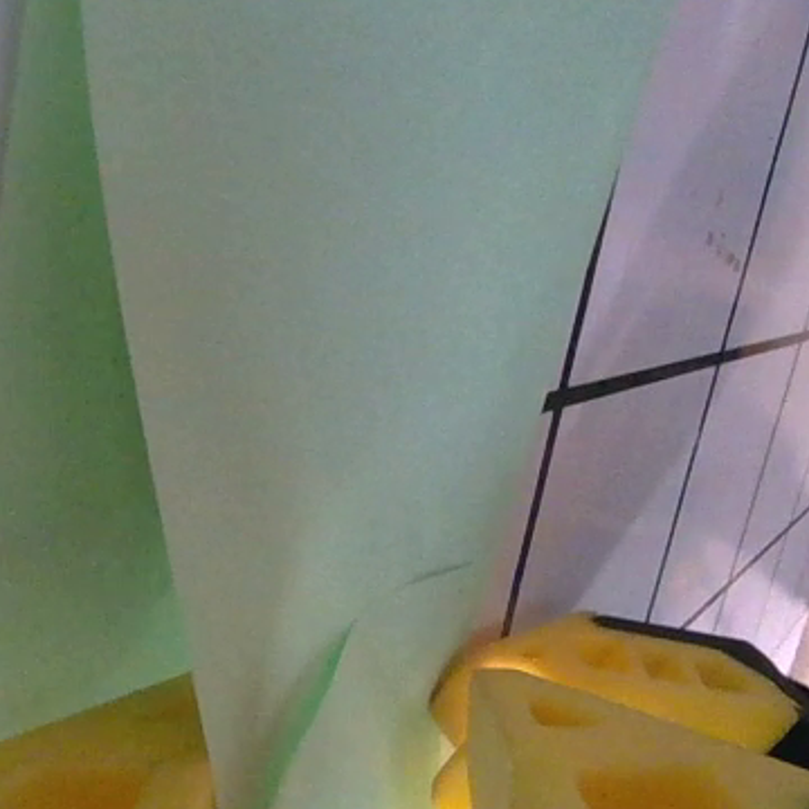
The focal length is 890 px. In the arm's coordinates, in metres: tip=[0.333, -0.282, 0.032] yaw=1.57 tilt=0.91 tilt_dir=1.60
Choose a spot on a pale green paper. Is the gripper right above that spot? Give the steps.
Pale green paper: pixel (73, 616)
Where the gripper would land: (244, 641)
Gap right in the image ≈ -0.018 m
Gap up in the image ≈ 0.013 m
Image right, in the arm's axes = (cos(yaw), sin(yaw)) = (cos(1.57), sin(1.57)) = (0.001, 1.000)
Image up, in the arm's axes = (-sin(yaw), cos(yaw)) = (-1.000, 0.001)
Move = gap right × image right + gap up × image up = -0.018 × (0.001, 1.000) + 0.013 × (-1.000, 0.001) = (-0.013, -0.018) m
New position = tip + move = (0.333, -0.282) + (-0.013, -0.018) = (0.320, -0.300) m
Length of the move = √((-0.013)² + (-0.018)²) = 0.022 m
Lined up (within 0.02 m)? 0.022 ≥ 0.02, so no
